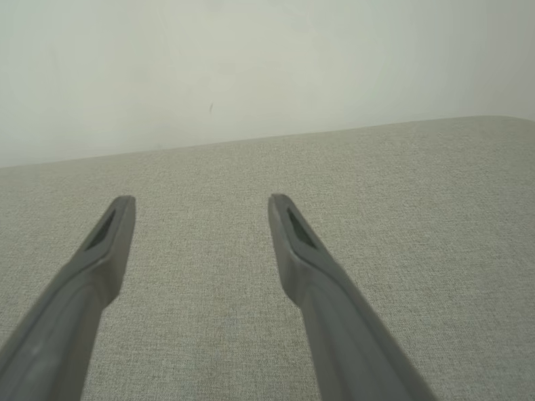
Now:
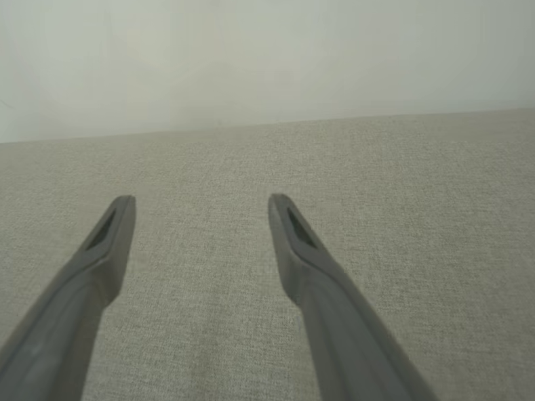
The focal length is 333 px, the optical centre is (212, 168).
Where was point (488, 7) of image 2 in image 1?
[352, 52]
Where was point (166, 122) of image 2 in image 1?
[113, 147]
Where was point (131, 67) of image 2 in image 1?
[80, 101]
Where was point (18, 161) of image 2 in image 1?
out of view
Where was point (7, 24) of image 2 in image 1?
out of view
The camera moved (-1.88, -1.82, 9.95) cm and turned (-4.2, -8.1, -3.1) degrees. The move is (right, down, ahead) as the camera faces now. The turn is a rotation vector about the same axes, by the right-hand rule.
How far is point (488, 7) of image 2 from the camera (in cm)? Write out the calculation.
In image 1: (352, 52)
Lens distortion: too large to triangulate
Depth ≈ 37.7 cm
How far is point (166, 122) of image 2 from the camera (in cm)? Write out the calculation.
In image 1: (113, 147)
Lens distortion: small
Corrected for the turn = (113, 147) rotated by (4.2, 8.1, 3.1) degrees = (164, 119)
Disparity in y = 119 - 122 = -3 px, too small to triangulate
Depth ≈ 58.1 cm
